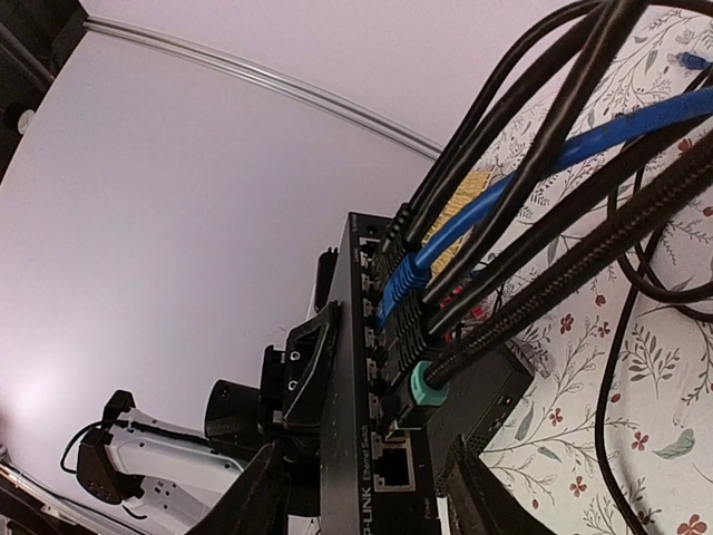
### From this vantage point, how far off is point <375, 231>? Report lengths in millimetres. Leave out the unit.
189

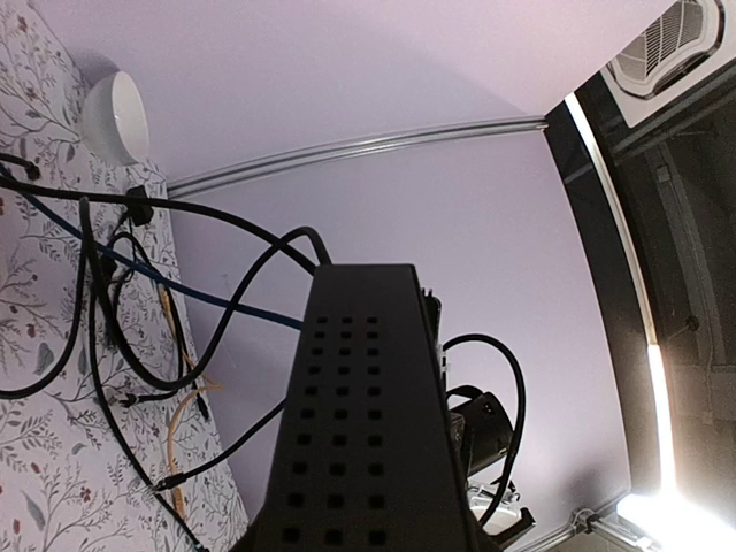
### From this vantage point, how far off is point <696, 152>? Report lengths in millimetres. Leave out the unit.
1743

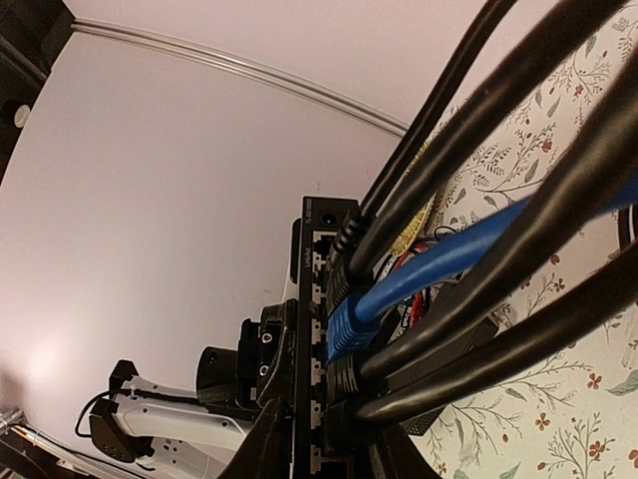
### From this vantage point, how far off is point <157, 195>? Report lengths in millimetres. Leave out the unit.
660

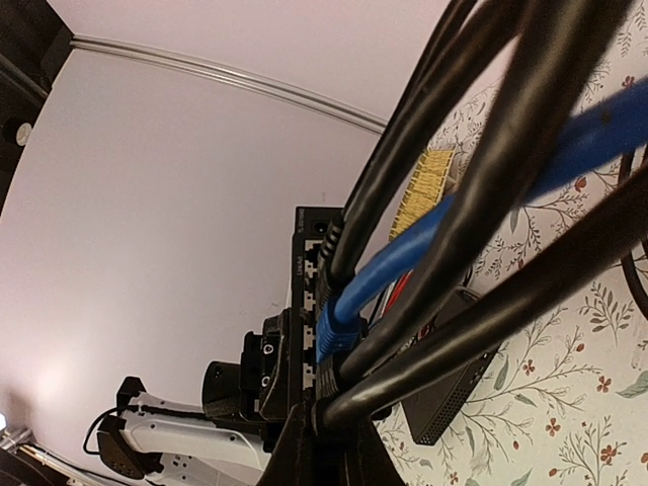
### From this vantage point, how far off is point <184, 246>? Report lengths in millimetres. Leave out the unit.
675

